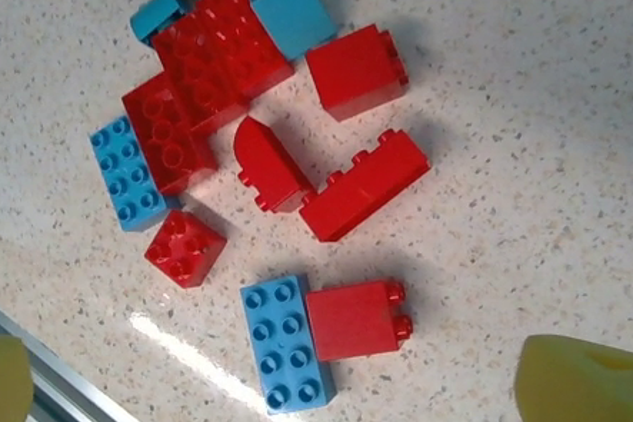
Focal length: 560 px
- If I slice the image with a vertical cut through the gripper, which piece, left or right, would contain the red lego @ (380, 172)?
[1] right
[2] left
- [1] right
- If a waterline drawn on the image rose steadily from its bottom edge, which of the blue brick @ (297, 382) or the red lego @ (380, 172) would it reach first?
[1] the red lego
[2] the blue brick
- [2] the blue brick
